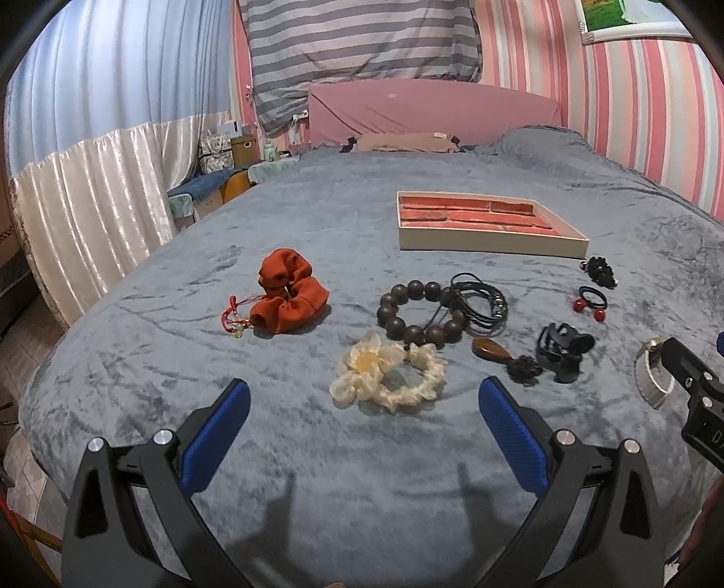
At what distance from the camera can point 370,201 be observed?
637mm

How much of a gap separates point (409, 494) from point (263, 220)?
57.3 centimetres

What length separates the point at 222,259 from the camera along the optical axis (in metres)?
0.424

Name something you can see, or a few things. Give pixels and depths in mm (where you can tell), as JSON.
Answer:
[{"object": "curtains", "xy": [90, 203]}, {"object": "pink headboard", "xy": [430, 108], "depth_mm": 1650}, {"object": "orange scrunchie", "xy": [287, 298], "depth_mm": 292}, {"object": "black frilly scrunchie", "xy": [599, 269], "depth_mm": 313}, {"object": "cream flower scrunchie", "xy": [384, 375]}, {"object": "dark wooden bead bracelet", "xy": [421, 312]}]

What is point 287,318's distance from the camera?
0.261m

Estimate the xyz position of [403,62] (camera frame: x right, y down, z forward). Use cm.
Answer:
(30.0, -174.0, 150.5)

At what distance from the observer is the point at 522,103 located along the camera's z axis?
1.487 m

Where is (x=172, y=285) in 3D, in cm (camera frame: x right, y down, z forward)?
(-30.5, -1.8, 36.9)

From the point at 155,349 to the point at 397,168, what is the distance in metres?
1.011

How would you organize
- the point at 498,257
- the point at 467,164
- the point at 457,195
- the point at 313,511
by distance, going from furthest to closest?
1. the point at 467,164
2. the point at 457,195
3. the point at 498,257
4. the point at 313,511

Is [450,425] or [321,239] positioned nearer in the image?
[450,425]

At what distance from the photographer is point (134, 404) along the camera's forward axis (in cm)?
18.6

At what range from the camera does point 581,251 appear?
0.367 m

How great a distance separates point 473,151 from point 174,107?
2108mm

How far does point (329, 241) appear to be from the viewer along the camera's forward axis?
452 millimetres

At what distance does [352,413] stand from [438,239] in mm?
286

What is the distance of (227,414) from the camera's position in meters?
0.085

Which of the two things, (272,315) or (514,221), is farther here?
(514,221)
